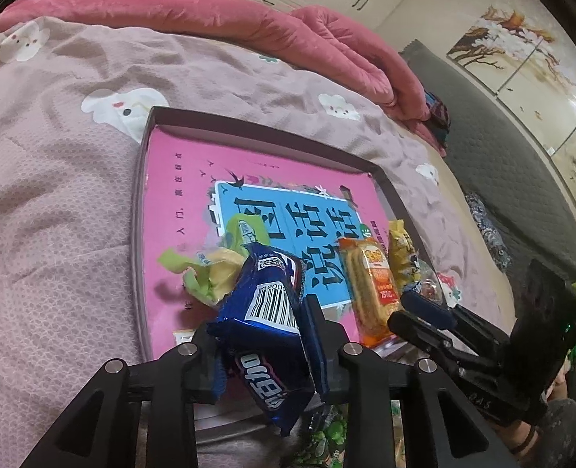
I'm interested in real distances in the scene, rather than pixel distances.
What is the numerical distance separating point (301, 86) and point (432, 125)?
1.266m

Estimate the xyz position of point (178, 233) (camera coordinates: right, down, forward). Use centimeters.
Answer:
(-7.1, 0.0, 15.2)

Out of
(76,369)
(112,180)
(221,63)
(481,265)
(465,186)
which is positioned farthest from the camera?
(465,186)

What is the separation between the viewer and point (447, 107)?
1.283m

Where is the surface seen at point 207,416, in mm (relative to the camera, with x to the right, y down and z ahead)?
(-41, 96, 100)

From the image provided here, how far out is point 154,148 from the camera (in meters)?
0.167

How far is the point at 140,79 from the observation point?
0.194m

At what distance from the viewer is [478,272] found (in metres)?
0.429

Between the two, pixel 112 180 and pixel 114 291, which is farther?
pixel 112 180

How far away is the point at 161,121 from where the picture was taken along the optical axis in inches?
6.82

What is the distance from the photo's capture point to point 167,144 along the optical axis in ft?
0.587

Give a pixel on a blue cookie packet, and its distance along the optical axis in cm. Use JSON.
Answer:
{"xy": [265, 317], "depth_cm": 8.7}

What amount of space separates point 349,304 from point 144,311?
0.158 meters

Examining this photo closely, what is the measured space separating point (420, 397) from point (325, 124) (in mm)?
358

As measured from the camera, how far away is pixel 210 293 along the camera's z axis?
120 mm

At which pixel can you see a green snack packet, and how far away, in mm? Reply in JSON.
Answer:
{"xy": [325, 437], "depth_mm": 110}

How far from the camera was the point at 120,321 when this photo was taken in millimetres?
104

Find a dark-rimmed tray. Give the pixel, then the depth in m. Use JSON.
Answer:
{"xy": [260, 131], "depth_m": 0.228}

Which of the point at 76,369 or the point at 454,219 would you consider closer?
the point at 76,369

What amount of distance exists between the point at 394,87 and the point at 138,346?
112.9cm
